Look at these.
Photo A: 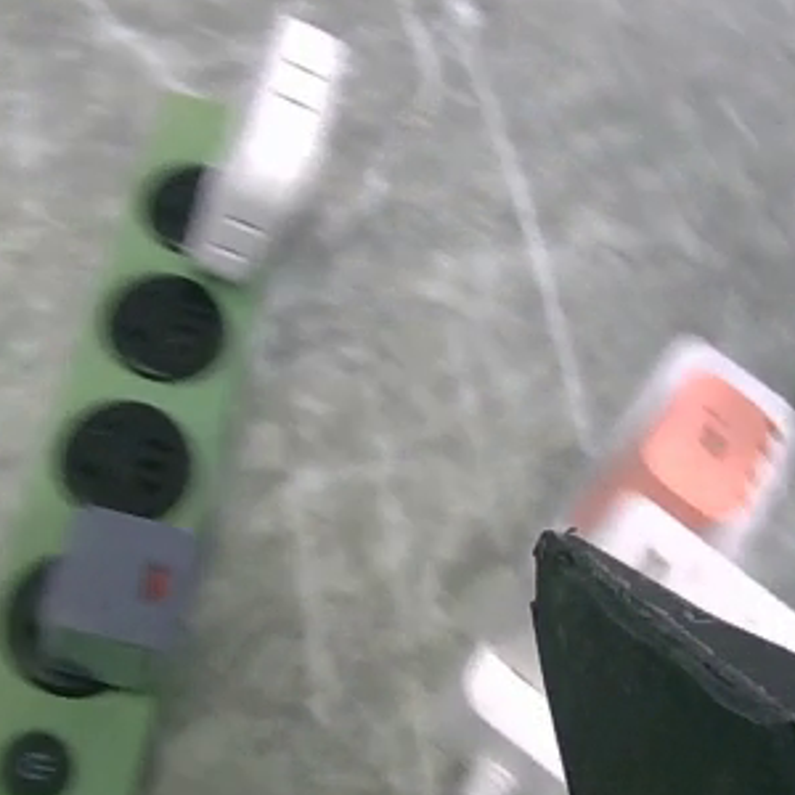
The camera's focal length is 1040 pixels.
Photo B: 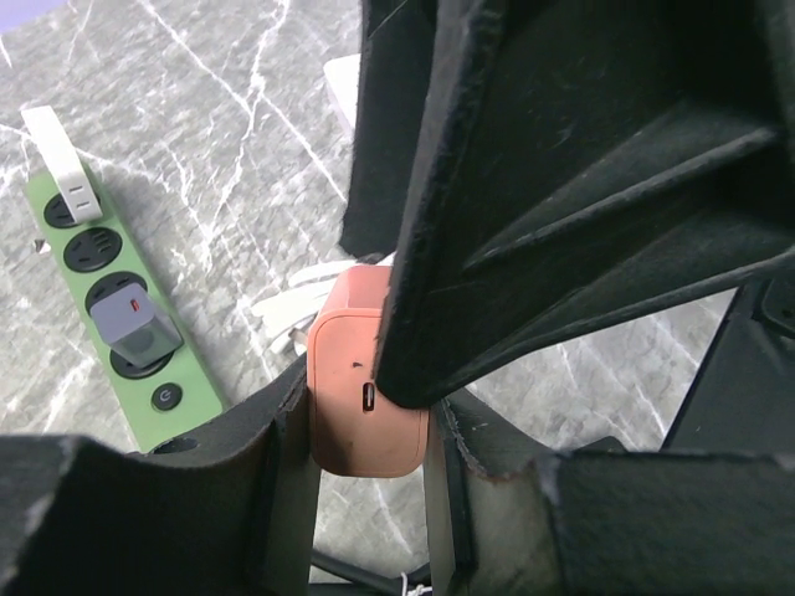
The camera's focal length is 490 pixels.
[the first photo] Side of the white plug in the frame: left.
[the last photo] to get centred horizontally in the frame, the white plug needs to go right.
